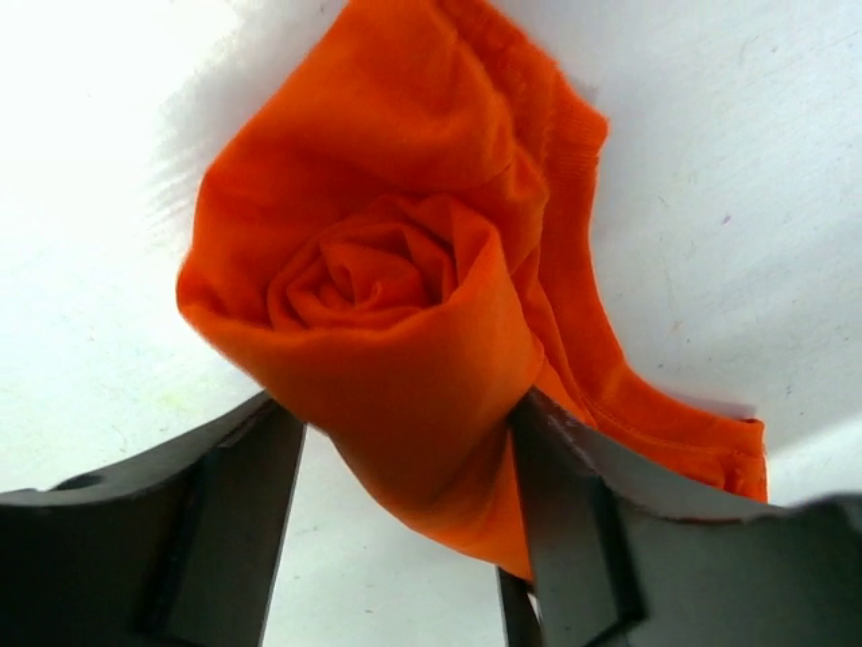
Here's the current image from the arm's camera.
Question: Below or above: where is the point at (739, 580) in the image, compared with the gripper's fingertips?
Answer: below

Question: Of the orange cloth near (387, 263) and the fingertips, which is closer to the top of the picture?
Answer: the orange cloth near (387, 263)

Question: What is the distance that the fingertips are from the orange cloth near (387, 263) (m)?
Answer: 0.041 meters

